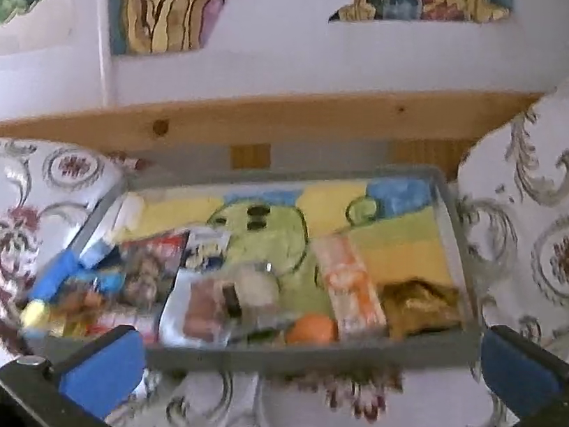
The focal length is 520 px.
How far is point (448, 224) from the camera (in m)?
0.472
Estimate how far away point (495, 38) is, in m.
0.626
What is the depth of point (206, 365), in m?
0.361
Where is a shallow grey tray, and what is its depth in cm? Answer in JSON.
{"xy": [455, 345], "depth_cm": 33.8}
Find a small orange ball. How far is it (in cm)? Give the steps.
Position in the image: (312, 329)
Edges: (290, 329), (336, 329)
Size in the image = 336 - 290 = 46 px
Real size ≈ 3.2 cm
Depth = focal length · real size / size in the image = 520 · 3.2 / 46 = 36.2 cm
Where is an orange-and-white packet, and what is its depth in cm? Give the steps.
Position in the image: (359, 314)
Edges: (327, 292), (371, 278)
Size in the image = √((371 - 327)² + (292 - 278)²) = 46 px
Real size ≈ 3.4 cm
Depth = focal length · real size / size in the image = 520 · 3.4 / 46 = 38.4 cm
